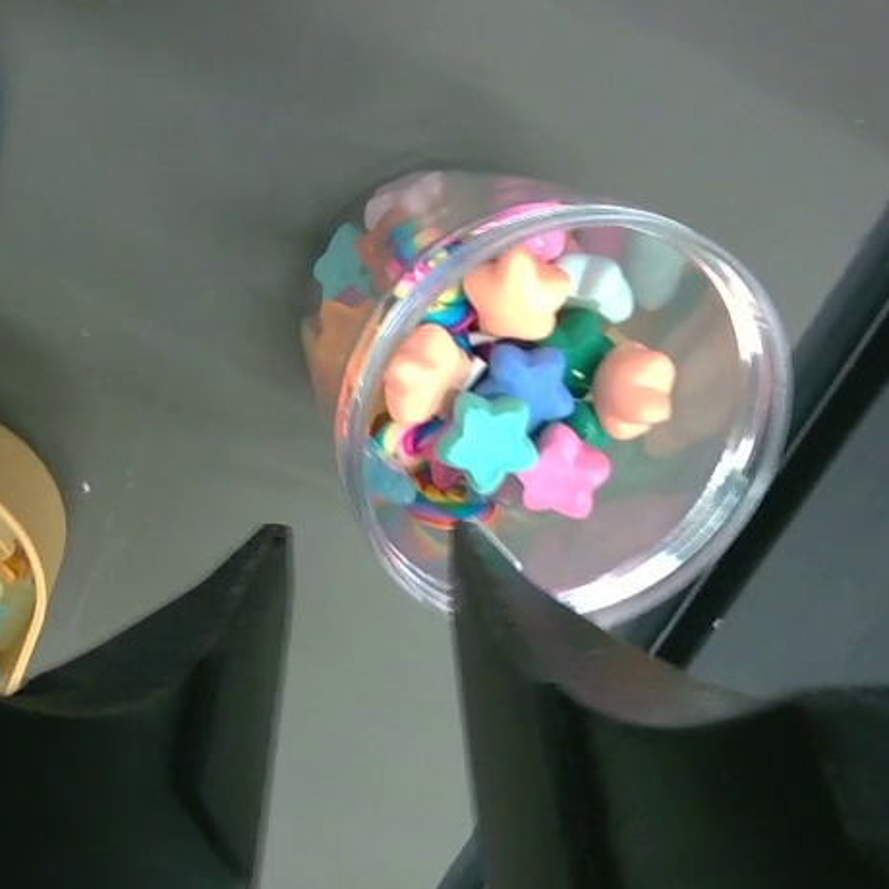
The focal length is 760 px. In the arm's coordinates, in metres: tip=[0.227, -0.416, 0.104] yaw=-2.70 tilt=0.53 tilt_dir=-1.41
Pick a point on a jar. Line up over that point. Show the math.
Jar: pixel (613, 482)
Going straight down, the gripper lands at: (368, 541)
Gap right in the image ≈ 0.064 m
Gap up in the image ≈ -0.005 m (measured parallel to the ground, though from here the point appears above the landing spot)
Image right, in the arm's axes = (cos(yaw), sin(yaw)) = (cos(-2.70), sin(-2.70)) = (-0.904, -0.427)
Image up, in the arm's axes = (-sin(yaw), cos(yaw)) = (0.427, -0.904)
Move = gap right × image right + gap up × image up = 0.064 × (-0.904, -0.427) + (-0.005) × (0.427, -0.904) = (-0.060, -0.023) m
New position = tip + move = (0.227, -0.416) + (-0.060, -0.023) = (0.167, -0.439) m
Distance to move = √((-0.060)² + (-0.023)²) = 0.064 m
Lined up before the move (within 0.02 m)? 0.064 ≥ 0.02, so no
